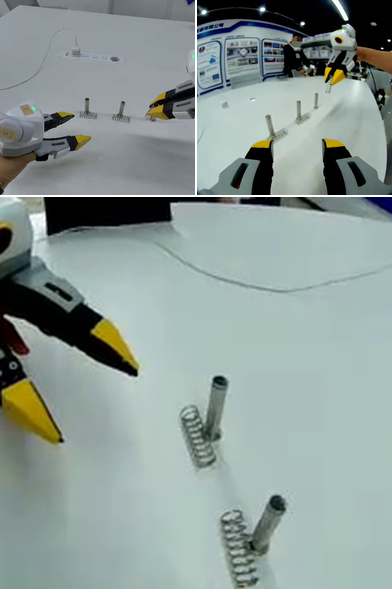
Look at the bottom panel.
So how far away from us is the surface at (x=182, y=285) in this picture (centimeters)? 48
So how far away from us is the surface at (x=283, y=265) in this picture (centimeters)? 56
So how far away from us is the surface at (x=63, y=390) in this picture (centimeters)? 33
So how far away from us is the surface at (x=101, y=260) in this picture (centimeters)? 52
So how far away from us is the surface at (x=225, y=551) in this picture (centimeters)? 24
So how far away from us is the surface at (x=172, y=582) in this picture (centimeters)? 22
